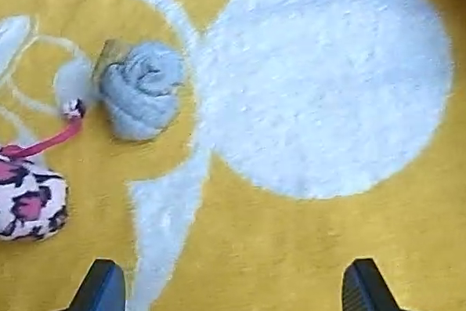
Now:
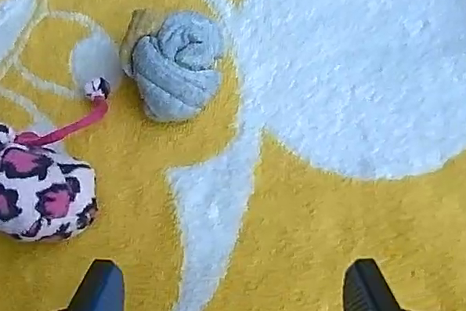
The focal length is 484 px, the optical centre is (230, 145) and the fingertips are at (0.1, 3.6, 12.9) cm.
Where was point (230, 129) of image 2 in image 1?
[185, 149]
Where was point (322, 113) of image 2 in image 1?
[267, 137]
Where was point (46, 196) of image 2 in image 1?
[21, 201]
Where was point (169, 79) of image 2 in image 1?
[130, 103]
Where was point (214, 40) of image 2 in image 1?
[173, 68]
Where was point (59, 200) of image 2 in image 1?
[32, 205]
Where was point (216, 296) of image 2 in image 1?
[162, 296]
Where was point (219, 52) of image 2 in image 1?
[178, 79]
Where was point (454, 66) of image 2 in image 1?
[393, 94]
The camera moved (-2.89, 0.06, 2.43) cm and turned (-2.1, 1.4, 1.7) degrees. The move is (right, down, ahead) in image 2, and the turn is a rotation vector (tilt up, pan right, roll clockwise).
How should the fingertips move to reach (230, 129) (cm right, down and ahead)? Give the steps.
Same point in image 1: (185, 149)
Lens distortion: small
Without the rotation = (185, 149) rotated by (2.1, -1.4, -1.7) degrees = (173, 133)
Shift in x = 173 - 230 = -57 px
Pixels from centre = 173 - 230 = -57 px
Depth = (focal length * move right - pixels from centre * move ahead) / shift = (484 * (-2.89) - (-57) * 2.43) / (-57) = (-1398.76 - (-138.51)) / (-57) = -1260.25 / (-57) = 22.1 cm
Right of the camera = (x - centre x) * depth / focal length = (230 - 230) * 22.1 / 484 = 0.0 cm
Down from the camera = (y - centre y) * depth / focal length = (129 - 145) * 22.1 / 484 = -0.7 cm
From the fingertips = (right, down, depth) - fingertips = (0.0, -0.7, 22.1) - (0.1, 3.6, 12.9) = (-0.1, -4.3, 9.2) cm
Between the fingers? no
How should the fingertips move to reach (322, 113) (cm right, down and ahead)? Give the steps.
Same point in image 1: (267, 137)
Lens distortion: small
Without the rotation = (267, 137) rotated by (2.1, -1.4, -1.7) degrees = (255, 118)
Shift in x = 255 - 322 = -67 px
Pixels from centre = 255 - 230 = 25 px
Depth = (focal length * move right - pixels from centre * move ahead) / shift = (484 * (-2.89) - 25 * 2.43) / (-67) = (-1398.76 - 60.75) / (-67) = -1459.51 / (-67) = 21.8 cm
Right of the camera = (x - centre x) * depth / focal length = (322 - 230) * 21.8 / 484 = 4.1 cm
Down from the camera = (y - centre y) * depth / focal length = (113 - 145) * 21.8 / 484 = -1.4 cm
From the fingertips = (right, down, depth) - fingertips = (4.1, -1.4, 21.8) - (0.1, 3.6, 12.9) = (4.0, -5.0, 8.9) cm
Between the fingers? no
